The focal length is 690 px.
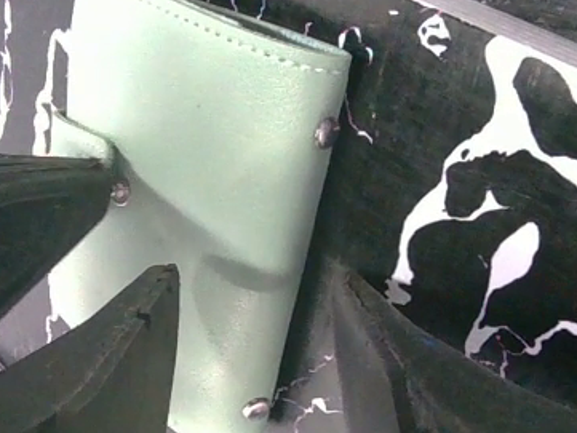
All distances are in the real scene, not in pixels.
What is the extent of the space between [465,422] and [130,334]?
0.05 metres

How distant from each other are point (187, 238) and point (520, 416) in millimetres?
100

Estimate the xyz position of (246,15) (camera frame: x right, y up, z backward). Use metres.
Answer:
(-0.009, 0.044, -0.150)

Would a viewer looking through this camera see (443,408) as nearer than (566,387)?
Yes

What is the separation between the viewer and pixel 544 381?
0.425 feet

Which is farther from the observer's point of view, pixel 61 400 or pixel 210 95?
pixel 210 95

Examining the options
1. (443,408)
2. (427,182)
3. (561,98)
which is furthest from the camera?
(427,182)

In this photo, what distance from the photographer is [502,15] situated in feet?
0.42

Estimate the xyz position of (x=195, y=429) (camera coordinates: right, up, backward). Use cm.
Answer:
(-2.4, -5.4, -17.6)

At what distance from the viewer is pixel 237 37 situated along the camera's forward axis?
0.13 m

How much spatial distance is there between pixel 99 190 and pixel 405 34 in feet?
0.25

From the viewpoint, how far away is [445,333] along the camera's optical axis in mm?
140

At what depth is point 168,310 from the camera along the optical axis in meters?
0.13

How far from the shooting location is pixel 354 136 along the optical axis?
141 mm

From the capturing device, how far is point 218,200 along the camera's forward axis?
0.15 m

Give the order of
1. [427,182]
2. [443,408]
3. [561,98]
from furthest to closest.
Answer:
[427,182] → [561,98] → [443,408]

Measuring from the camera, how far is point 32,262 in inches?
5.91

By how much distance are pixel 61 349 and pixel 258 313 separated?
0.211ft

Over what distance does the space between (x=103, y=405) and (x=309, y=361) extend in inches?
3.51

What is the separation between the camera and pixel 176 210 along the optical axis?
0.519ft

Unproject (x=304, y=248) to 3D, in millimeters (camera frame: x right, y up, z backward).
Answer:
(3, -7, -152)

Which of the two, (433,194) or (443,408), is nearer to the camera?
(443,408)
